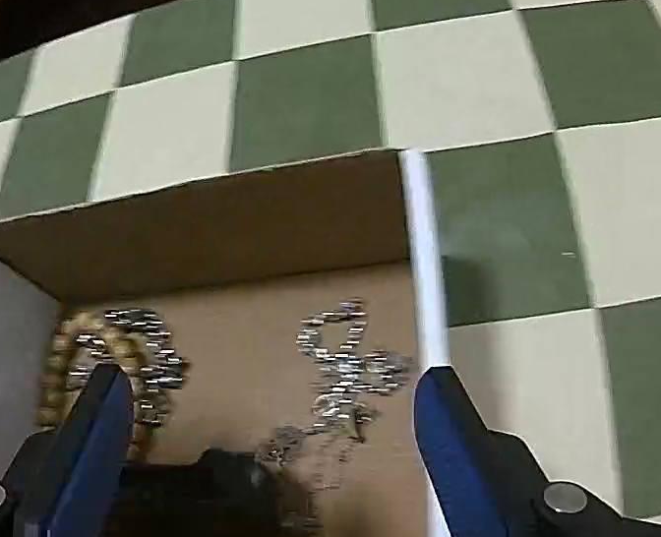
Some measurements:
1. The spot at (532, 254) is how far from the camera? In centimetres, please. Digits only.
22.6
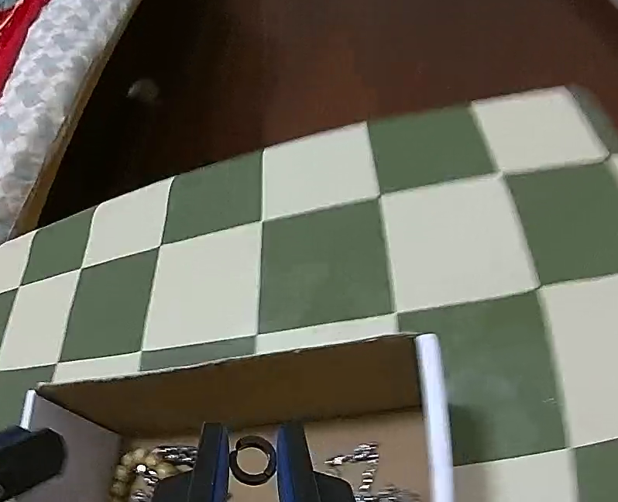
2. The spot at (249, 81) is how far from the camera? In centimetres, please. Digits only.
124.9
